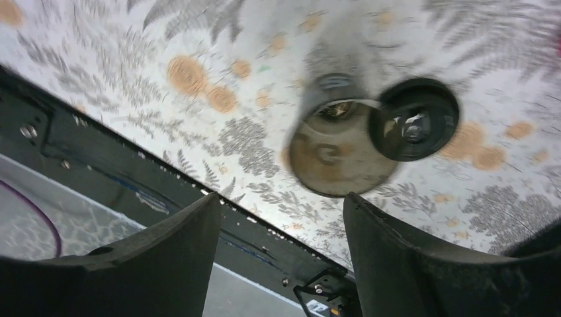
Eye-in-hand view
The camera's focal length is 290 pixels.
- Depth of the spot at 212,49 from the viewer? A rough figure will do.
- 27 cm.
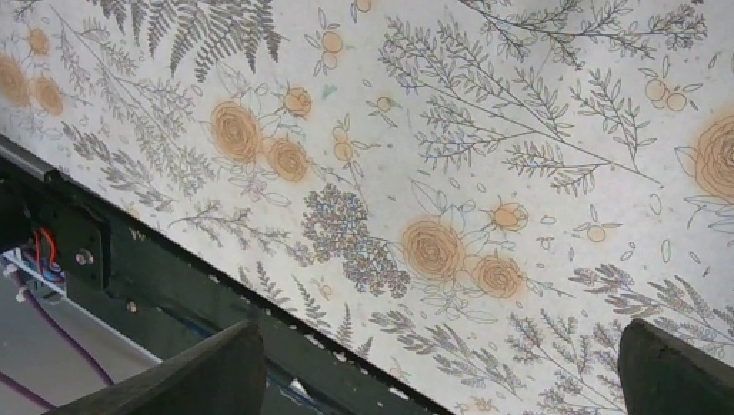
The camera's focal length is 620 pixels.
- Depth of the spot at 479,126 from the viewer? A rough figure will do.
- 32 cm.
